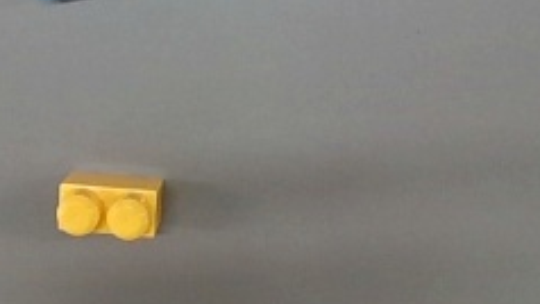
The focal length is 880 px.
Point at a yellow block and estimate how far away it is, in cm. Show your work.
Position in the image: (114, 205)
Edge pixels: (60, 201), (159, 210)
Span in pixels = sqrt((159 - 60)^2 + (210 - 201)^2) = 99 px
Actual span: about 6.3 cm
Distance from the camera = focal length * actual span / span in pixels = 880 * 6.3 / 99 = 56.0 cm
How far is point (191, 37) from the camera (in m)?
0.582
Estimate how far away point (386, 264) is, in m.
0.592
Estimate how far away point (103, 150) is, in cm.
59.3
